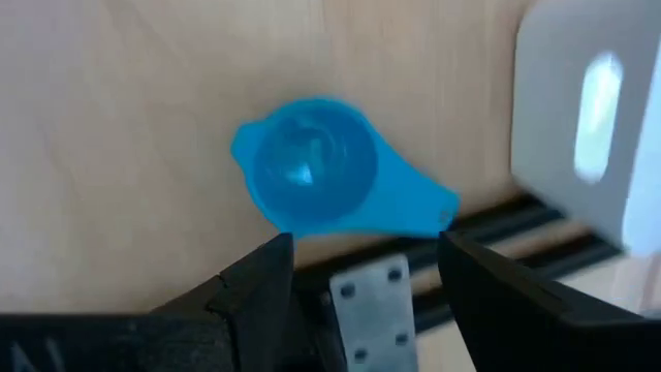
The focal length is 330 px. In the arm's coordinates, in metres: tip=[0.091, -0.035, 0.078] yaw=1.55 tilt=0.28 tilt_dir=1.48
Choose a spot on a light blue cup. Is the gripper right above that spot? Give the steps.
Light blue cup: pixel (309, 164)
Where the gripper would land: (309, 166)
Error right in the picture ≈ 0.000 m
Error up in the picture ≈ 0.001 m
Picture right, in the arm's axes = (cos(yaw), sin(yaw)) = (cos(1.55), sin(1.55)) = (0.021, 1.000)
Picture up, in the arm's axes = (-sin(yaw), cos(yaw)) = (-1.000, 0.021)
Move = error right × picture right + error up × picture up = 0.000 × (0.021, 1.000) + 0.001 × (-1.000, 0.021) = (-0.001, 0.000) m
Target = tip + move = (0.091, -0.035) + (-0.001, 0.000) = (0.090, -0.035) m
Length of the move = √((-0.001)² + 0.000²) = 0.001 m
Lined up (within 0.02 m)? 0.001 < 0.02, so yes
